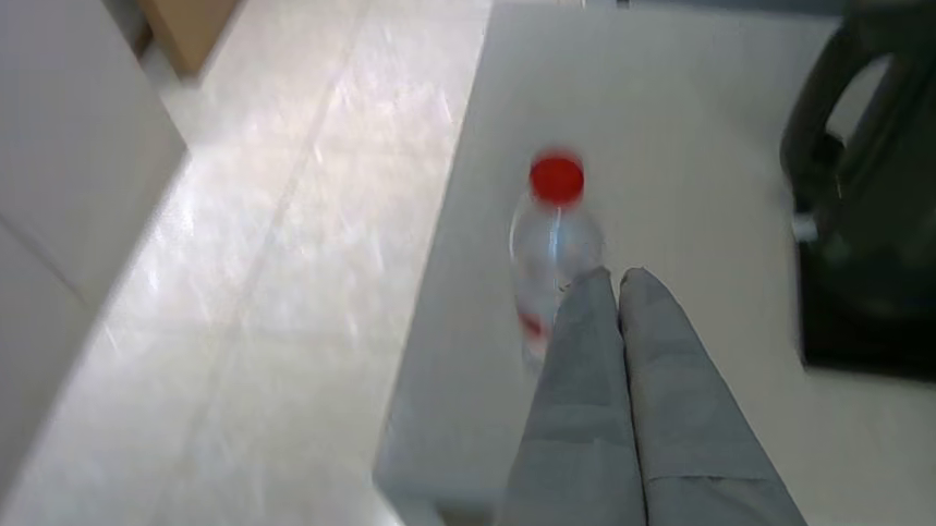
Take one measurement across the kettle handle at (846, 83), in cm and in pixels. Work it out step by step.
Real size ≈ 13.1 cm
Edges: (791, 182), (889, 8)
Size in pixels = sqrt((889 - 791)^2 + (182 - 8)^2) = 200 px
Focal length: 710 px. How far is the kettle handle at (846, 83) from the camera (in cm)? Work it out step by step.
Distance from the camera = focal length * real size / size in pixels = 710 * 13.1 / 200 = 46.5 cm
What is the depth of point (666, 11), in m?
0.825
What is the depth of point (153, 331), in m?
1.576
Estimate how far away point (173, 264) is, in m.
1.672
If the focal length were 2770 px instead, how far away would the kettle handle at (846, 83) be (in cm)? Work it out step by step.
Distance from the camera = focal length * real size / size in pixels = 2770 * 13.1 / 200 = 181.4 cm
